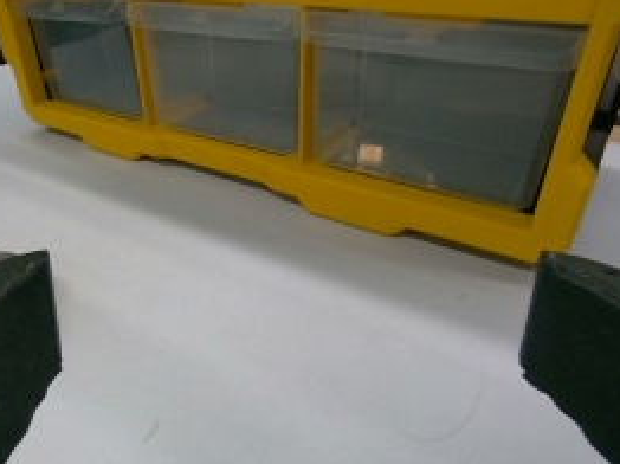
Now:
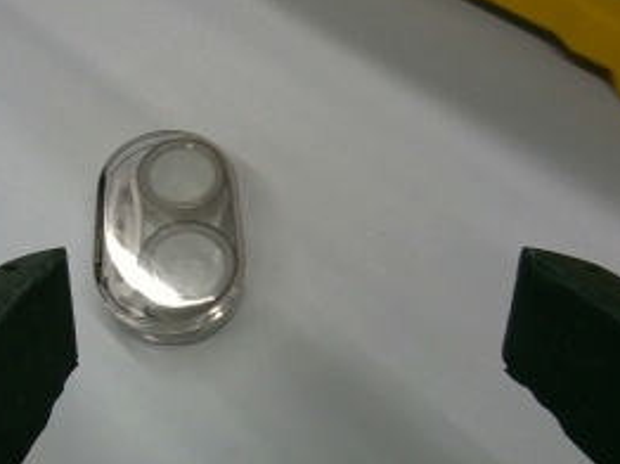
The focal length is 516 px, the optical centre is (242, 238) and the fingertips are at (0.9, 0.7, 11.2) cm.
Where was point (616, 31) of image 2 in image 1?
[287, 174]
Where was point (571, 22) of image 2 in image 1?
[266, 174]
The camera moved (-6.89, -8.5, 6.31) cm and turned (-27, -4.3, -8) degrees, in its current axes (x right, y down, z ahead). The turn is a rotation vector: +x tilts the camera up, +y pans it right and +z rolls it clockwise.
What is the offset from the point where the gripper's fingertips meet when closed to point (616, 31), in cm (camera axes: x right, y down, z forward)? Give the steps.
Match in image 1: (287, 174)
Lens distortion: small
Corrected for the turn = (287, 174) rotated by (27, 4.3, 8) degrees = (370, -100)
Disparity in x = 370 - 616 = -246 px
Pixels from centre = 370 - 242 = 128 px
Depth = (focal length · move right - pixels from centre · move ahead) / disparity = (516 · (-6.89) - 128 · 6.31) / (-246) = (-3555.24 - 807.68) / (-246) = -4362.92 / (-246) = 17.7 cm
Right of the camera = (x - centre x) · depth / focal length = (616 - 242) · 17.7 / 516 = 12.8 cm
Down from the camera = (y - centre y) · depth / focal length = (31 - 238) · 17.7 / 516 = -7.1 cm
From the fingertips = (right, down, depth) - fingertips = (12.8, -7.1, 17.7) - (0.9, 0.7, 11.2) = (11.9, -7.8, 6.5) cm
Between the fingers? no
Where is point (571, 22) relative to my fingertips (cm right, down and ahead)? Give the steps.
Match in image 1: (266, 174)
Lens distortion: small
Corrected for the turn = (266, 174) rotated by (27, 4.3, 8) degrees = (344, -103)
Disparity in x = 344 - 571 = -227 px
Pixels from centre = 344 - 242 = 102 px
Depth = (focal length · move right - pixels from centre · move ahead) / disparity = (516 · (-6.89) - 102 · 6.31) / (-227) = (-3555.24 - 643.62) / (-227) = -4198.86 / (-227) = 18.5 cm
Right of the camera = (x - centre x) · depth / focal length = (571 - 242) · 18.5 / 516 = 11.8 cm
Down from the camera = (y - centre y) · depth / focal length = (22 - 238) · 18.5 / 516 = -7.7 cm
From the fingertips = (right, down, depth) - fingertips = (11.8, -7.7, 18.5) - (0.9, 0.7, 11.2) = (10.9, -8.4, 7.3) cm
Between the fingers? no
